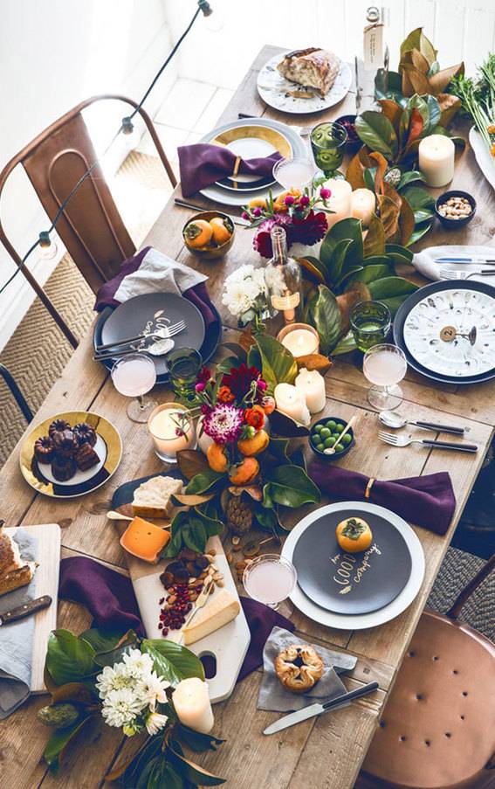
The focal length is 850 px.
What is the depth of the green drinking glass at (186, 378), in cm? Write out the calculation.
Endpoints: (184, 349), (184, 399)
True span ~ 11.3 cm
Apparent span = 399 - 349 = 50 px
Depth = focal length * true span / apparent span = 850 * 11.3 / 50 = 192.1 cm
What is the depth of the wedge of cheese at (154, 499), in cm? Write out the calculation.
Endpoints: (134, 492), (180, 492)
True span ~ 9.7 cm
Apparent span = 180 - 134 = 46 px
Depth = focal length * true span / apparent span = 850 * 9.7 / 46 = 179.2 cm
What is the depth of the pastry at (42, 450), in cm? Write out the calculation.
Endpoints: (43, 436), (43, 464)
True span ~ 6.3 cm
Apparent span = 464 - 436 = 28 px
Depth = focal length * true span / apparent span = 850 * 6.3 / 28 = 191.2 cm
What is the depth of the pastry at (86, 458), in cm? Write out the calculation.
Endpoints: (81, 445), (93, 467)
True span ~ 5.5 cm
Apparent span = sqrt((93 - 81)**2 + (467 - 445)**2) = 25 px
Depth = focal length * true span / apparent span = 850 * 5.5 / 25 = 187.0 cm
